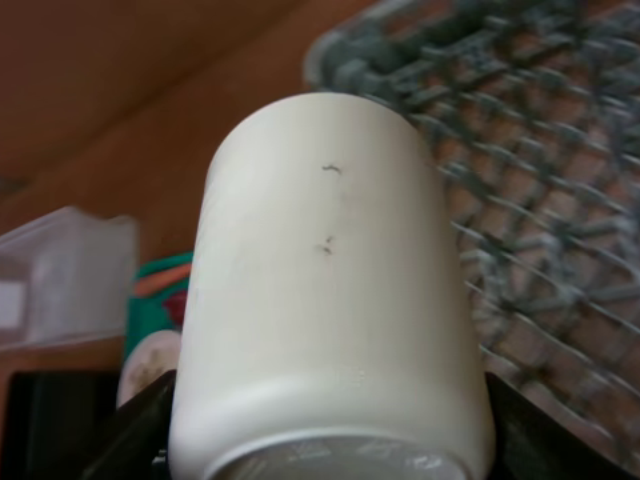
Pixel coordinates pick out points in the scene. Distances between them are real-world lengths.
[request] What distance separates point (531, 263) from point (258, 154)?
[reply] 31.7 centimeters.
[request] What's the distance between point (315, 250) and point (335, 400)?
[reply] 2.9 centimeters.
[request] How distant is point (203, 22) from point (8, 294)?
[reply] 59.9 centimeters.
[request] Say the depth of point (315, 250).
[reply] 8.5 centimeters.
